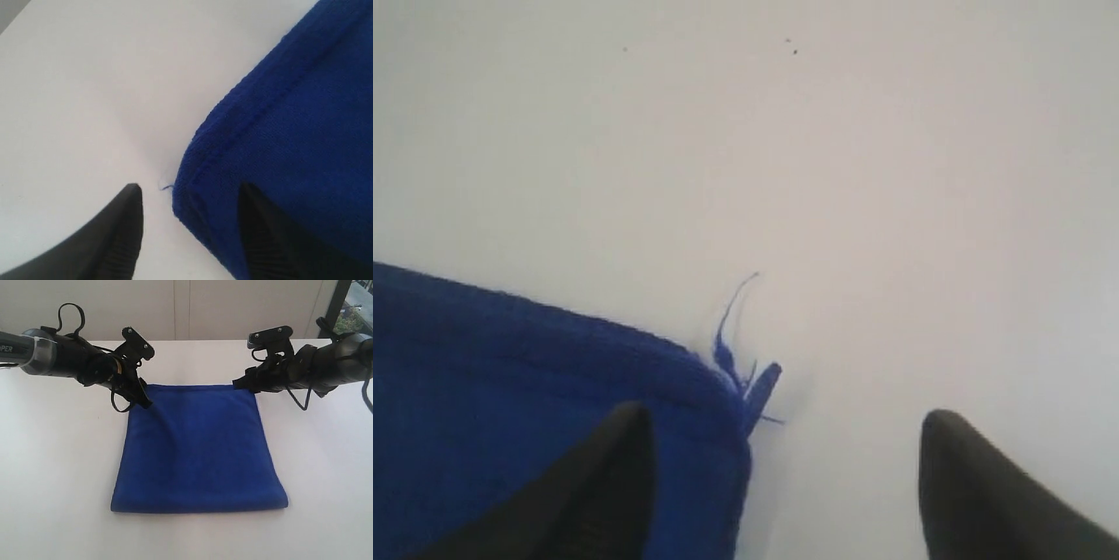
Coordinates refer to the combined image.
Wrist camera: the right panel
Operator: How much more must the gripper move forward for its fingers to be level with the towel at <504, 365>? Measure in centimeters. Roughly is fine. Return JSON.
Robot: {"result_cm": 5}
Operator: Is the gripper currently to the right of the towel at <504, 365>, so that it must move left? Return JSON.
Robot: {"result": true}
